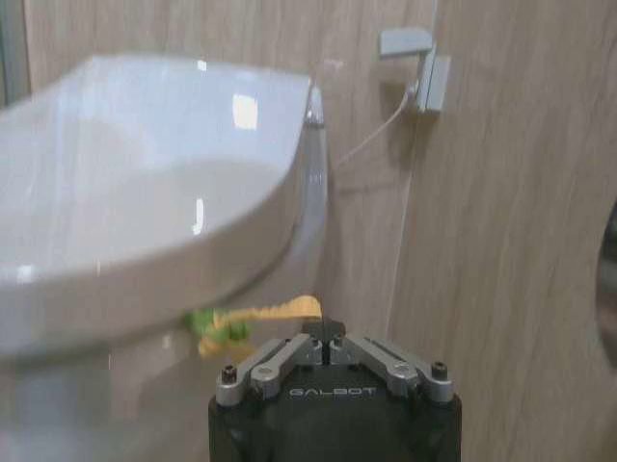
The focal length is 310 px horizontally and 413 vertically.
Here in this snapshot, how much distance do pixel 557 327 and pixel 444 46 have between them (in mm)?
559

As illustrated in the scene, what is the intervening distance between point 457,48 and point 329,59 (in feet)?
0.946

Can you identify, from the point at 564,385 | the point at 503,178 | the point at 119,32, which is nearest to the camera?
the point at 564,385

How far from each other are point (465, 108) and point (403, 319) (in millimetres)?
413

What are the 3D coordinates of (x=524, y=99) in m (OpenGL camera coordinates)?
(0.298, 0.142, -0.437)

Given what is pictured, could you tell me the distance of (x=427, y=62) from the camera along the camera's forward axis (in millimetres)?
696

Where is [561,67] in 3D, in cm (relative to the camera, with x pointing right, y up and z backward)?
(30.1, 15.1, -37.7)

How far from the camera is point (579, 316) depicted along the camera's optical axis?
312mm

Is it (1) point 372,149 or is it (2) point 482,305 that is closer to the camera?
(2) point 482,305

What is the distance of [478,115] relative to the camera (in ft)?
1.829

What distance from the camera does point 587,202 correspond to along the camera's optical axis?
1.047 ft

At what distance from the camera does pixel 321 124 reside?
666 millimetres

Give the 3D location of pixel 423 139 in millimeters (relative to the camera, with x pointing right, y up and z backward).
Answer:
(270, 174, -761)

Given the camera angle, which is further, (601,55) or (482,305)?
(482,305)

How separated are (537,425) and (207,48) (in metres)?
0.836

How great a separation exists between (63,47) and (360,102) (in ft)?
2.442

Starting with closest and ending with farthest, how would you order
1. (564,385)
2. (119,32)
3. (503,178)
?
(564,385) → (503,178) → (119,32)

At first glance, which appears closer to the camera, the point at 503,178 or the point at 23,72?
the point at 503,178

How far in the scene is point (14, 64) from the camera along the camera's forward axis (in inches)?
30.54

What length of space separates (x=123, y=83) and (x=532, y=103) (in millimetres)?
573

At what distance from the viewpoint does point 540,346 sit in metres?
0.359

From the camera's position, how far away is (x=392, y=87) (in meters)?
0.768

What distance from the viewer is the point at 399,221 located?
31.79 inches
